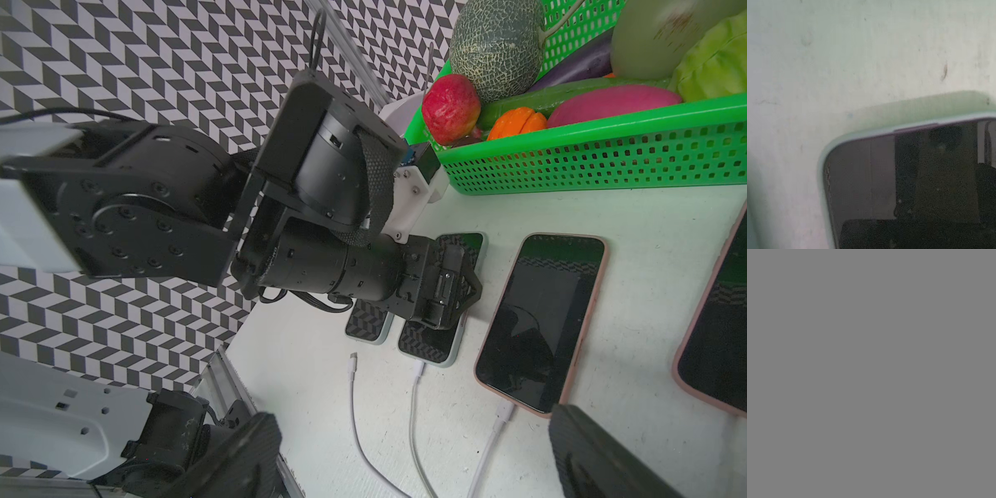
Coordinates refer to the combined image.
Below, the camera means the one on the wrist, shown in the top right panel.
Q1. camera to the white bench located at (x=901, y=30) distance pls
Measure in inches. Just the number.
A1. 3.5

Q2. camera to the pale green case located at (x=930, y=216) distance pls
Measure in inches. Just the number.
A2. 3.0

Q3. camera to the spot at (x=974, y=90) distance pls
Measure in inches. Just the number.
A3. 3.3

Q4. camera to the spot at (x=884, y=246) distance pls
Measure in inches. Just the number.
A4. 3.2

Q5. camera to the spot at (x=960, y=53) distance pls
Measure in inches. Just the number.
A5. 3.3

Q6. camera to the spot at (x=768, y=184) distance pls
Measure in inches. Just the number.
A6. 4.0

